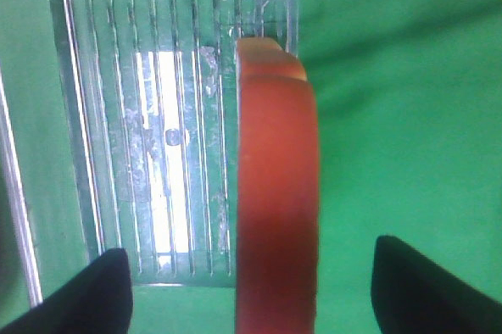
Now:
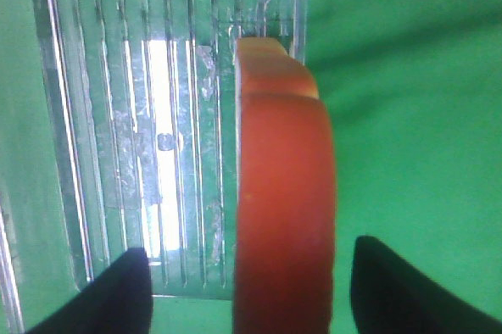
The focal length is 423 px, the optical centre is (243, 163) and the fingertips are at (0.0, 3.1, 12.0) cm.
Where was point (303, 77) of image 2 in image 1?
[294, 64]
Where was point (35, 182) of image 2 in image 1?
[53, 177]
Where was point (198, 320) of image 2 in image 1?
[206, 305]
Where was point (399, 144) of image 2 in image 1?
[391, 135]
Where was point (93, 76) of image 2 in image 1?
[106, 77]
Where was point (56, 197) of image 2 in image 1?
[72, 192]
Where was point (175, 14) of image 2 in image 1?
[180, 18]
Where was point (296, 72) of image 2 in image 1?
[288, 60]
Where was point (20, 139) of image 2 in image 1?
[40, 137]
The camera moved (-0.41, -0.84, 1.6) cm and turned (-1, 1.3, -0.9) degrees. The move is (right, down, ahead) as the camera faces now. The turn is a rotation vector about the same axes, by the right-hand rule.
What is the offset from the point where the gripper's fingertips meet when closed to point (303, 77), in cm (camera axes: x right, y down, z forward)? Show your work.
Same point in image 1: (294, 64)
Lens distortion: small
Without the rotation = (294, 64) rotated by (1, -1.3, 0.9) degrees = (286, 57)
Parallax in y = 57 − 77 = -20 px
Pixels from centre = 57 − 163 = -106 px
Depth = (focal length × move down − pixels from centre × move ahead) / parallax = (423 × (-0.84) − (-106) × 1.6) / (-20) = (-355.32 − (-169.6)) / (-20) = -185.72 / (-20) = 9.3 cm
Right of the camera = (x − centre x) × depth / focal length = (303 − 243) × 9.3 / 423 = 1.3 cm
Down from the camera = (y − centre y) × depth / focal length = (77 − 163) × 9.3 / 423 = -1.9 cm
From the fingertips = (right, down, depth) − fingertips = (1.3, -1.9, 9.3) − (0.0, 3.1, 12.0) = (1.3, -5.0, -2.7) cm
Is that point where the fingertips would close? no
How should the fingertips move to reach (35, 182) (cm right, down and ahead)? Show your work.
Same point in image 1: (53, 177)
Lens distortion: small
Without the rotation = (53, 177) rotated by (1, -1.3, 0.9) degrees = (41, 167)
Parallax in y = 167 − 182 = -15 px
Pixels from centre = 167 − 163 = 4 px
Depth = (focal length × move down − pixels from centre × move ahead) / parallax = (423 × (-0.84) − 4 × 1.6) / (-15) = (-355.32 − 6.4) / (-15) = -361.72 / (-15) = 24.1 cm
Right of the camera ≈ -11.7 cm
Down from the camera ≈ 1.1 cm
From the fingertips = (right, down, depth) − fingertips = (-11.7, 1.1, 24.1) − (0.0, 3.1, 12.0) = (-11.7, -2.0, 12.1) cm
Is that point where the fingertips would close? no
